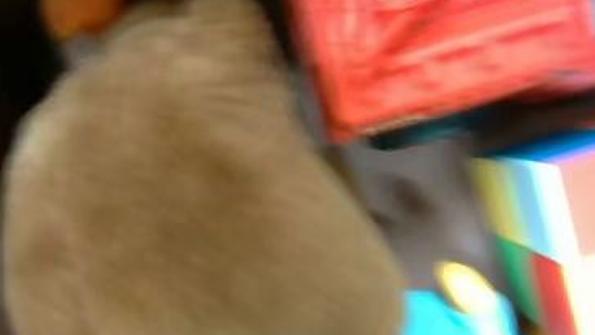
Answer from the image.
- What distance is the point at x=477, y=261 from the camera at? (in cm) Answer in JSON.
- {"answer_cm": 16.9}
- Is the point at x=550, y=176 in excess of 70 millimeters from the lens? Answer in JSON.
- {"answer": true}
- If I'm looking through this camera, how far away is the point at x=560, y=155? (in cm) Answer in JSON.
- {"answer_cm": 12.7}
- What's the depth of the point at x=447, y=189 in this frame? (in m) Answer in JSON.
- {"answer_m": 0.167}
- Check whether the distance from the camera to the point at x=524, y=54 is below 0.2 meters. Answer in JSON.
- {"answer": true}
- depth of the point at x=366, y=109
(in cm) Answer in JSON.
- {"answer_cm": 9.8}
